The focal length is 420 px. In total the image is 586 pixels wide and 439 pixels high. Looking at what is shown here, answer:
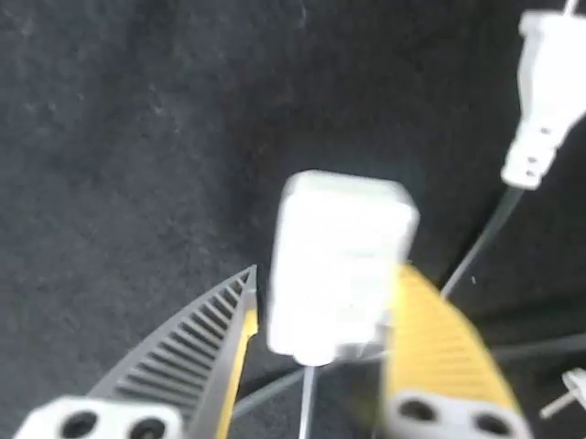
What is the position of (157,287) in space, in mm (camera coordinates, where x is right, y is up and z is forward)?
(-39, -23, 130)

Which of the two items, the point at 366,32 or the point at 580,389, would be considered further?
the point at 580,389

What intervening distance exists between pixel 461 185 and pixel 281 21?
64 millimetres

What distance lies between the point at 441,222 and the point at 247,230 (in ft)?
0.18

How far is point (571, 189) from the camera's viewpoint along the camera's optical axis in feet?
0.38

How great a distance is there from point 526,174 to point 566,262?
0.04 m

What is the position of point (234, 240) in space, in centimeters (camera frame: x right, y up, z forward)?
(-1.4, -0.8, 12.3)

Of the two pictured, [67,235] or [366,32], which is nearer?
[366,32]

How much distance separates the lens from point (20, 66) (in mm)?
105

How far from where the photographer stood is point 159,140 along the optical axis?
0.366ft

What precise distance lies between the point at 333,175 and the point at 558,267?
2.93 inches

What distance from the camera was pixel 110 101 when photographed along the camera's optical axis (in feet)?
0.35

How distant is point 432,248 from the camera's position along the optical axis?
0.12 m

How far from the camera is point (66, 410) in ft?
0.23

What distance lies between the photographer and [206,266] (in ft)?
0.42

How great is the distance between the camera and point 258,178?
115mm

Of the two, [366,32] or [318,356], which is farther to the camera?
[318,356]

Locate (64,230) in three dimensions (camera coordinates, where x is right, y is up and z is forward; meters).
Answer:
(-0.064, -0.005, 0.123)

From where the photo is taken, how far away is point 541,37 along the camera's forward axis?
91mm

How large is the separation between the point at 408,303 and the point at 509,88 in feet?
0.20

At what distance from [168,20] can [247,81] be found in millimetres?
23
